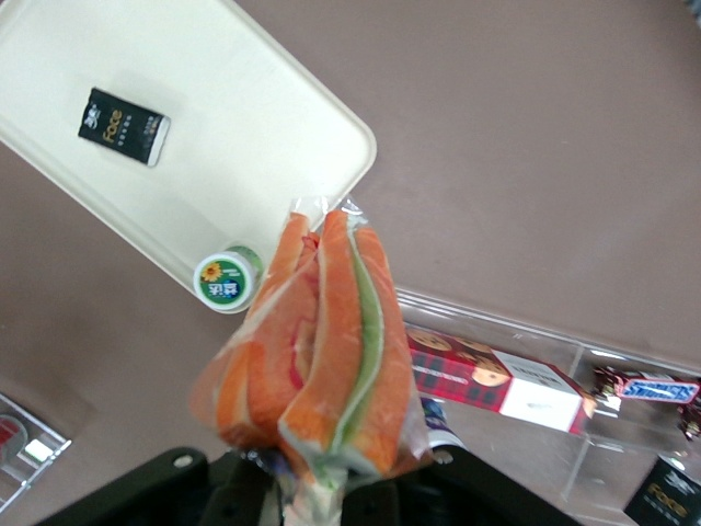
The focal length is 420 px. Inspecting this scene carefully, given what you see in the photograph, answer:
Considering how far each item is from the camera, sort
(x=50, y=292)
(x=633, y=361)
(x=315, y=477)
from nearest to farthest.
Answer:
(x=315, y=477)
(x=50, y=292)
(x=633, y=361)

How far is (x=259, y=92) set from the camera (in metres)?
0.454

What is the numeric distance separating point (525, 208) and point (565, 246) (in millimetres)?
69

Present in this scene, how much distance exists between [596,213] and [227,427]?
20.38 inches

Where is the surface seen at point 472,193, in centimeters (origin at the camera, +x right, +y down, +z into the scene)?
(13.5, -8.1, 48.7)

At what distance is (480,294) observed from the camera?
504 millimetres

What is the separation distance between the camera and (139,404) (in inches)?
19.60

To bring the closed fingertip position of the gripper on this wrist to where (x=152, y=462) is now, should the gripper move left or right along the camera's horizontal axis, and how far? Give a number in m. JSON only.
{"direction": "left", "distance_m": 0.040}

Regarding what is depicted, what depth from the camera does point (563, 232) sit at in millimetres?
500

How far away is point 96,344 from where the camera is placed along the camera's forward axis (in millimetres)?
484

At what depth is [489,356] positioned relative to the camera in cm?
44.6

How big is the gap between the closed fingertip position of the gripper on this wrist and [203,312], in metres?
0.371

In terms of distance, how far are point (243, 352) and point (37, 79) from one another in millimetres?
498

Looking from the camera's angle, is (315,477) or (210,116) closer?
(315,477)

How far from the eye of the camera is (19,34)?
1.423 feet

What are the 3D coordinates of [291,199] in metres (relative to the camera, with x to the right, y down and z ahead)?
(-0.071, -0.071, 0.472)

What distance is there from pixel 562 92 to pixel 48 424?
71.2 cm

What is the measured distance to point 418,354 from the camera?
0.395m

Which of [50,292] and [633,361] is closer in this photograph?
[50,292]

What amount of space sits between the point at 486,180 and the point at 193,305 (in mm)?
367

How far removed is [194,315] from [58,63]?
0.302 m

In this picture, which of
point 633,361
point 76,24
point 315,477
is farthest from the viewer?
point 633,361

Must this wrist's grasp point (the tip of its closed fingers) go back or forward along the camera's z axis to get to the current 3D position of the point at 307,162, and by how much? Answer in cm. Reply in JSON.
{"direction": "forward", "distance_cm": 31.2}

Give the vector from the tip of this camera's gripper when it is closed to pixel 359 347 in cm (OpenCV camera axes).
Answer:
(1.1, -3.1, -4.4)

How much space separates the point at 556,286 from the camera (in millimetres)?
509

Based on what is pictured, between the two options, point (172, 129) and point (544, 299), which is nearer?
point (172, 129)

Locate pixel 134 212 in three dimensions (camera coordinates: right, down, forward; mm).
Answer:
(-245, -57, 464)
